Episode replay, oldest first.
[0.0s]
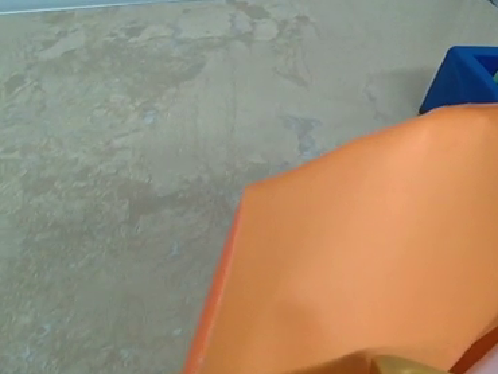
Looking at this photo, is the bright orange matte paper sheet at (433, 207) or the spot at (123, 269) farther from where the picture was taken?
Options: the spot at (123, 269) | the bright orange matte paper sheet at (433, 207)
the spot at (123, 269)
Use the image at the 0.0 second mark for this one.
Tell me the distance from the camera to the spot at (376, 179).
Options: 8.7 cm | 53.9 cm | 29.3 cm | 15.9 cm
8.7 cm
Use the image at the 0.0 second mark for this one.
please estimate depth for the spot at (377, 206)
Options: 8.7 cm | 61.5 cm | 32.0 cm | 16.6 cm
8.7 cm
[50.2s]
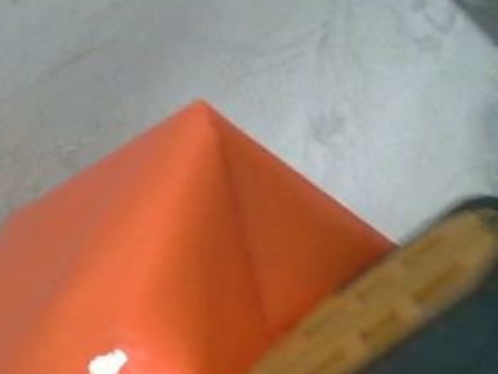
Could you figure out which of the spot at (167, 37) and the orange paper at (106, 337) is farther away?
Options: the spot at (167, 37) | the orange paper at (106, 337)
the spot at (167, 37)
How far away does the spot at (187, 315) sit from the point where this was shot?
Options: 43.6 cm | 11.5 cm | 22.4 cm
11.5 cm
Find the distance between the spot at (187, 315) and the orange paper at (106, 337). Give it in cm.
1.6 cm
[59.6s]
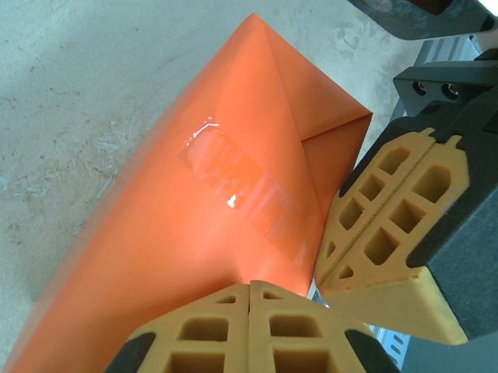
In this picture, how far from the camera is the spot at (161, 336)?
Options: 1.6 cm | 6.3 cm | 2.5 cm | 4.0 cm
6.3 cm
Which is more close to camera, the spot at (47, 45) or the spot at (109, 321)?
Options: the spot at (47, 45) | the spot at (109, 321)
the spot at (109, 321)
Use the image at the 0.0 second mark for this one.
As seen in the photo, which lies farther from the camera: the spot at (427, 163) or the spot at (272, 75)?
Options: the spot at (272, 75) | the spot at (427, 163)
the spot at (272, 75)
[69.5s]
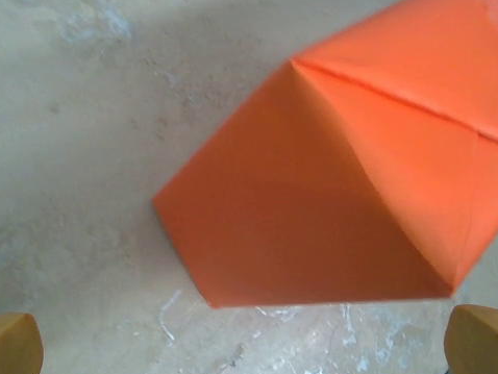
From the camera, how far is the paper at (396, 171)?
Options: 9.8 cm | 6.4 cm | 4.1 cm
9.8 cm
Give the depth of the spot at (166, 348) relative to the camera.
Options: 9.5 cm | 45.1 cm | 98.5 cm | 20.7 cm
20.7 cm
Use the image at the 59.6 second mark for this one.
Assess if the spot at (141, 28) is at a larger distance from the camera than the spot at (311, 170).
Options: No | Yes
Yes
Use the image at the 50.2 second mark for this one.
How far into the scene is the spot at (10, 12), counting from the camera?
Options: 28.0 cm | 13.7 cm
28.0 cm
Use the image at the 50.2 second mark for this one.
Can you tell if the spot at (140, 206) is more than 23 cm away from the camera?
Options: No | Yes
No
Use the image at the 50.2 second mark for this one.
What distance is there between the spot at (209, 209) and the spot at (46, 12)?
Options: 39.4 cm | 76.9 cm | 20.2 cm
20.2 cm
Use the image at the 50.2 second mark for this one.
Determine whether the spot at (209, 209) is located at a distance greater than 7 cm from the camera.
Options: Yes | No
Yes
